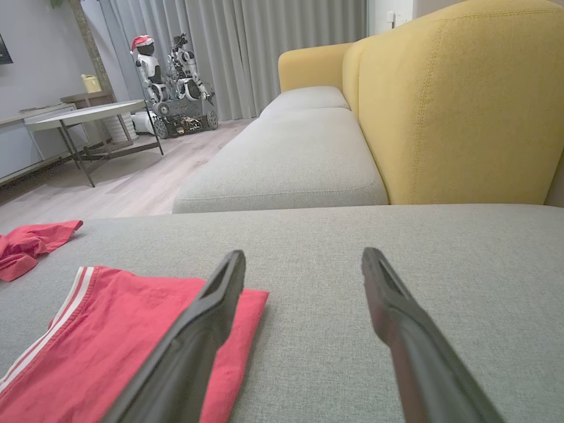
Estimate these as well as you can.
Prompt: Where along the depth axis is point x=518, y=176, counting from the camera (mm)?
Response: 555

Prompt: Between point x=84, y=274 and point x=37, y=174, which is nearer the lens?
Response: point x=84, y=274

Prompt: Say the depth of point x=526, y=170. Measure in mm.
Response: 548

Prompt: As seen in the photo, which lies farther from the camera: point x=507, y=254 or point x=52, y=168?
Response: point x=52, y=168

Prompt: Checking: how far is point x=507, y=254 from point x=526, y=170 (mm)?
Response: 326

Prompt: Between point x=518, y=176 and point x=252, y=25, how far is it (mm)?
Response: 3719

Prompt: How far does point x=252, y=25 lie from the point of view of this shot (mm)?
Response: 3528

